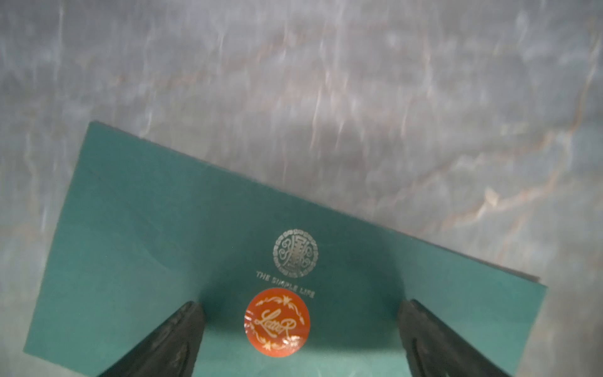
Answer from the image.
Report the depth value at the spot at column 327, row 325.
94 millimeters
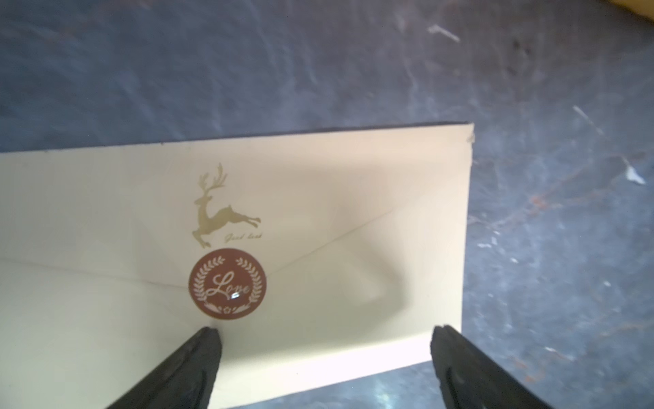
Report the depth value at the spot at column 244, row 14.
79 millimeters
